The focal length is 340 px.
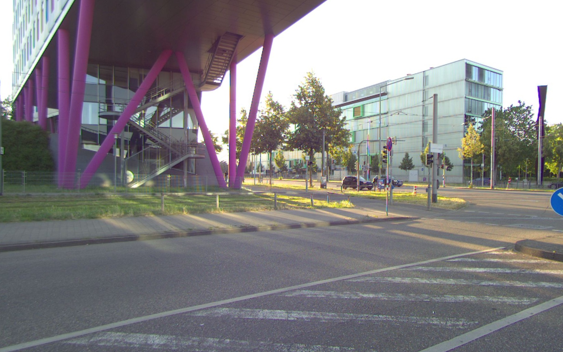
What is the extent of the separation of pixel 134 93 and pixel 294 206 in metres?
20.2

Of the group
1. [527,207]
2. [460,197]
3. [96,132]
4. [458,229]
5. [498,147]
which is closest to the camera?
[458,229]

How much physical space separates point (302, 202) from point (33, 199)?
14151 millimetres

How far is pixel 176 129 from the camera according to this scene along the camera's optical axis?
3573 centimetres

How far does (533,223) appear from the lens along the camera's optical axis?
11478mm

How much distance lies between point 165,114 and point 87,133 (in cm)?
989

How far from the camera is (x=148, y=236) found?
878 cm

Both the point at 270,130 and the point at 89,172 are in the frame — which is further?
the point at 270,130

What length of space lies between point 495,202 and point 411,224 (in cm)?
1134

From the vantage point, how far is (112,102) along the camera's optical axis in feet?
113

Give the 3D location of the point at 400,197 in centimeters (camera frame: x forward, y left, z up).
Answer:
(2167, -780, -137)

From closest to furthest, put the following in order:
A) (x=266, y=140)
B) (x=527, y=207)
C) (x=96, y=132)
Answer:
(x=527, y=207) → (x=96, y=132) → (x=266, y=140)

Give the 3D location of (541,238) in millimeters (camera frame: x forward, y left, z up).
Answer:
(7728, -6134, -1407)

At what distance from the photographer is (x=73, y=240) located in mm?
7882

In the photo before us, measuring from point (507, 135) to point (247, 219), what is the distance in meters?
66.4

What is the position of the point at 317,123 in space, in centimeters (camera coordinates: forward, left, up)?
(4095, -438, 618)

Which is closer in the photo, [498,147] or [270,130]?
[270,130]

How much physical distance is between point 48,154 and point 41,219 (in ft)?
81.6

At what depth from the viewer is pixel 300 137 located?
38.5 m

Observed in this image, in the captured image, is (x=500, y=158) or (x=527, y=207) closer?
(x=527, y=207)

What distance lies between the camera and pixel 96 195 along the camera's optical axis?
20543 mm

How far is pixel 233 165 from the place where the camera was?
3319cm

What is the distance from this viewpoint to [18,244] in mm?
7368
